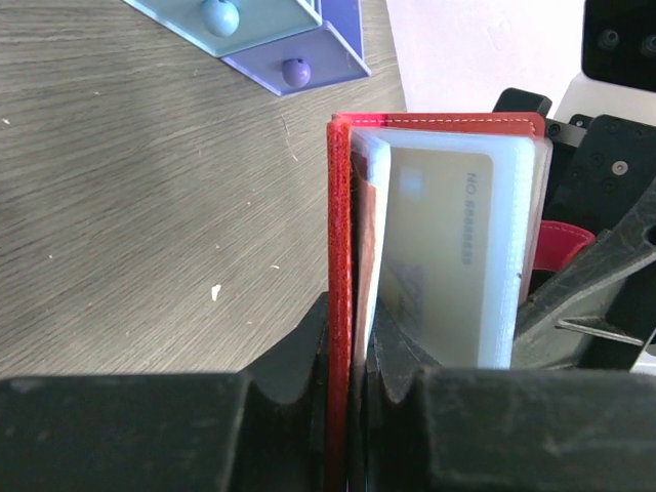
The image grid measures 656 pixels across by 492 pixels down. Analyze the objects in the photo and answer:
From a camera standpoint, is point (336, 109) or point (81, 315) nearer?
point (81, 315)

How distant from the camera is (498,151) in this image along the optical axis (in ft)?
0.332

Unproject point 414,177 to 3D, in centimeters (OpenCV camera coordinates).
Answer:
(2.2, -1.7, 10.9)

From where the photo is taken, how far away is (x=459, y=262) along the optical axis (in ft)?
0.369

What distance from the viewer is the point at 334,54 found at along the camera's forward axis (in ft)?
0.942

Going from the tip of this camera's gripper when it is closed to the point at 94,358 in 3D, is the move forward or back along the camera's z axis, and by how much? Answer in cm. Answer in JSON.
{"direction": "forward", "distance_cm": 4.8}

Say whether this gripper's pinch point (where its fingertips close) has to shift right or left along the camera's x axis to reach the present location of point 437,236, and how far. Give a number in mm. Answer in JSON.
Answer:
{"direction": "right", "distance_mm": 22}

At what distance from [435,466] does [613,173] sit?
0.184m

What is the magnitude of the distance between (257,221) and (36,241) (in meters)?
0.148

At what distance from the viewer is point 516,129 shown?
0.386ft

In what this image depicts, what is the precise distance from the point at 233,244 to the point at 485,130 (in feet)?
0.645

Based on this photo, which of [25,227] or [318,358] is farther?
[25,227]

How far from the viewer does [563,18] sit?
565mm

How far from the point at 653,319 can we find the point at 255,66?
26.7 centimetres

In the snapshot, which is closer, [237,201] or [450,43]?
[237,201]

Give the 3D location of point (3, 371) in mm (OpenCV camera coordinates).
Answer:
(-116, 45, 165)

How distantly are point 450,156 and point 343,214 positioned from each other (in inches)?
1.32

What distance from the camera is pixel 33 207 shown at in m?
0.180

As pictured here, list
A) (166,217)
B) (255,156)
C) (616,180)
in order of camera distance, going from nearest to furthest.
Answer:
(616,180) < (166,217) < (255,156)

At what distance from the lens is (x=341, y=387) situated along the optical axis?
88 millimetres

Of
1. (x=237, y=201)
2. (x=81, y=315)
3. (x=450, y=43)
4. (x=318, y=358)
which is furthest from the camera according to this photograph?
(x=450, y=43)

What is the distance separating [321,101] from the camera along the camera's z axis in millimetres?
418

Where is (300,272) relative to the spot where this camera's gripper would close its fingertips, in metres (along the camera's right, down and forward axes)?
(-0.027, 0.002, 0.209)

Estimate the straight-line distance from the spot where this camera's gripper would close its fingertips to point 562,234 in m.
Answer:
0.092

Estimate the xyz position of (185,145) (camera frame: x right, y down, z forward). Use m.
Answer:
(-0.080, -0.057, 0.255)

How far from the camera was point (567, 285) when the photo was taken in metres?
0.140

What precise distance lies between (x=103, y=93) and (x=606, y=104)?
0.233 meters
